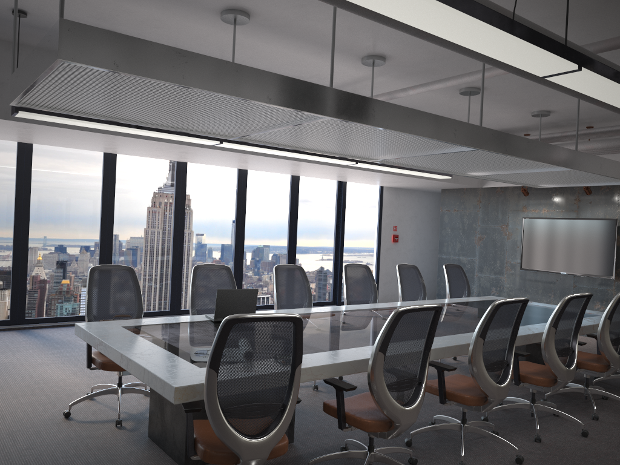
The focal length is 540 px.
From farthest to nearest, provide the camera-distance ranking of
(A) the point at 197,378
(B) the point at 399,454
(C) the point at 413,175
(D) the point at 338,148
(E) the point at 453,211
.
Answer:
(E) the point at 453,211, (C) the point at 413,175, (D) the point at 338,148, (B) the point at 399,454, (A) the point at 197,378

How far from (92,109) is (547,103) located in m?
5.75

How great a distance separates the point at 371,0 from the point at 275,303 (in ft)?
13.0

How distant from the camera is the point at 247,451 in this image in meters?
2.55

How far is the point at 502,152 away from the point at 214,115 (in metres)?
2.53

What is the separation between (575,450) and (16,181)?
7241 millimetres

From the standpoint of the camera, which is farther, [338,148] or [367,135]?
[338,148]

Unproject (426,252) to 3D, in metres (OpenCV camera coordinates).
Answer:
(2.70, 0.46, 12.42)

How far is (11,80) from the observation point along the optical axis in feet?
11.6

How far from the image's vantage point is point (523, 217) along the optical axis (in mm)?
9834

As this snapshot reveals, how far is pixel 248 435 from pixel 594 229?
7.90 metres

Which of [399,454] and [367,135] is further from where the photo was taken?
[367,135]

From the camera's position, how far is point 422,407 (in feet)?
15.9

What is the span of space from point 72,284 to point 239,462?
611 cm

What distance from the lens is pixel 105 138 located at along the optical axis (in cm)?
652

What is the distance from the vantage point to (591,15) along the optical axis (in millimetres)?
4233

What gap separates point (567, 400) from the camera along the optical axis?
17.3ft

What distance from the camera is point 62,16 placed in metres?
2.50

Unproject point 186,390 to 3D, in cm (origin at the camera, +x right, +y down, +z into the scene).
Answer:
(-62, 79, 269)

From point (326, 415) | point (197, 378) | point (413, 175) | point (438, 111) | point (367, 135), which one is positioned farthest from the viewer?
point (413, 175)

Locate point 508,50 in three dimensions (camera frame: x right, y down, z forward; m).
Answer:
(0.94, -0.86, 2.54)

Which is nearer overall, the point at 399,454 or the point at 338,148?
the point at 399,454

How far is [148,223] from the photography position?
8498mm
